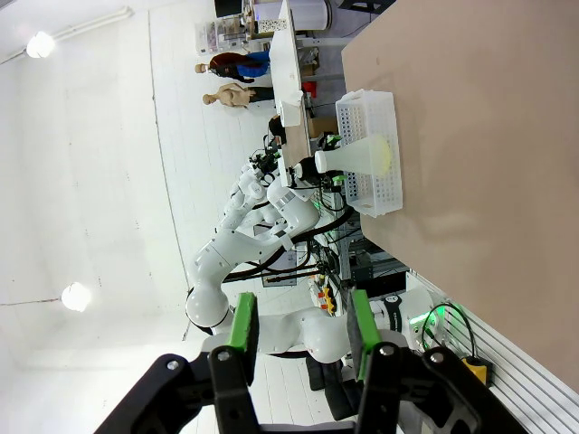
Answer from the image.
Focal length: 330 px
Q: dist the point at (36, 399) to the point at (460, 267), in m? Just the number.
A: 5.06
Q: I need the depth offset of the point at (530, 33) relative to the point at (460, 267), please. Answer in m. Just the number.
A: -0.26
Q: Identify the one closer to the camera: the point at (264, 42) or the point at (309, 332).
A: point at (309, 332)
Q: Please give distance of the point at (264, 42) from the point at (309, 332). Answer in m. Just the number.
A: 4.53
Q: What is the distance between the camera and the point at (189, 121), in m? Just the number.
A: 4.43
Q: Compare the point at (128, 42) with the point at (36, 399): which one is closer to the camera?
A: point at (36, 399)
